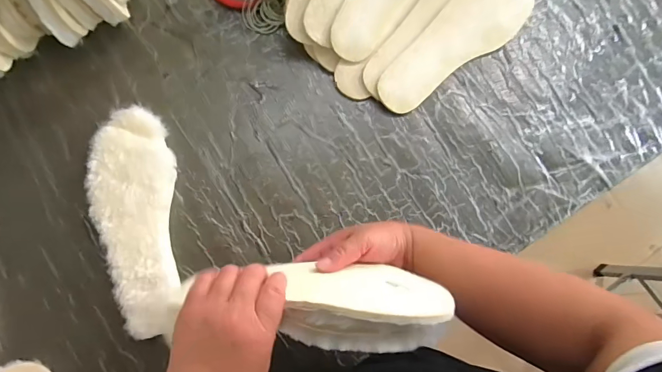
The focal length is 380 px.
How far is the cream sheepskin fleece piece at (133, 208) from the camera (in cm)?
47.0
